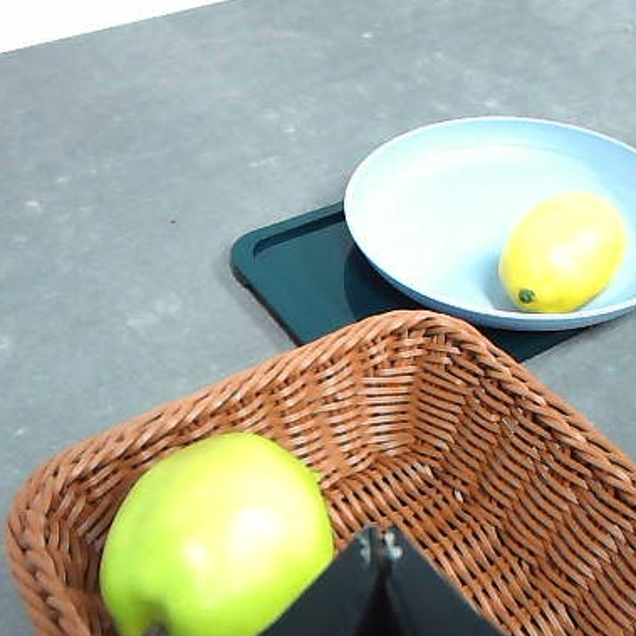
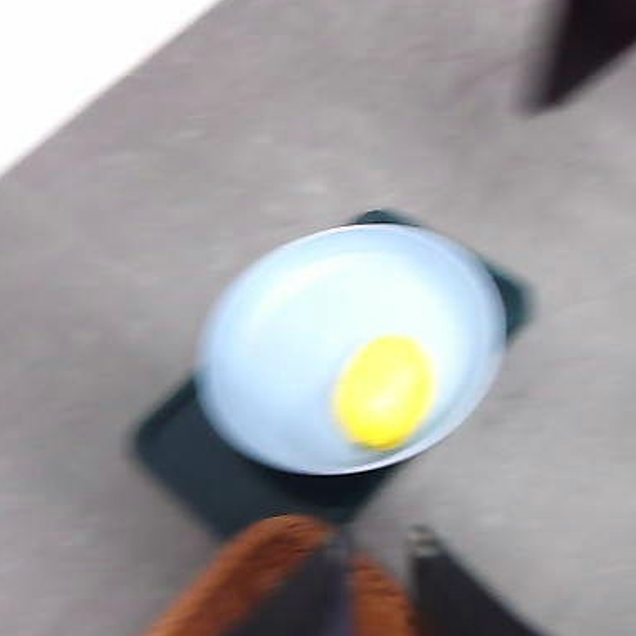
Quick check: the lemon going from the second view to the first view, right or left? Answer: Right.
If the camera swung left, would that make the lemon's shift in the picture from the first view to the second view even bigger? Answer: No.
